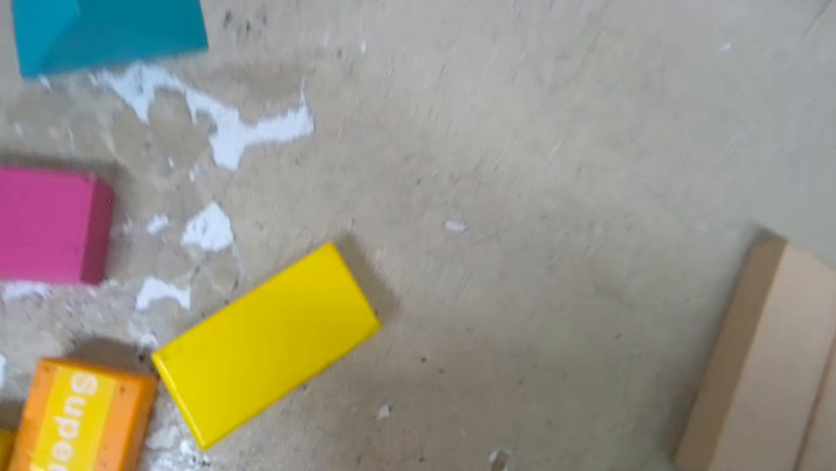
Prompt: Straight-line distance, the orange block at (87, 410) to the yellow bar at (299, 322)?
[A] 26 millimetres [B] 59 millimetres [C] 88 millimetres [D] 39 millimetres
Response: B

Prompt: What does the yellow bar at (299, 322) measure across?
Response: 27 millimetres

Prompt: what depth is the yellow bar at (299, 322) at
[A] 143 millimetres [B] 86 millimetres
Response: A

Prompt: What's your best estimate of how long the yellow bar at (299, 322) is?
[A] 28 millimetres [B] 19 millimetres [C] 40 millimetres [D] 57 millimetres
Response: D

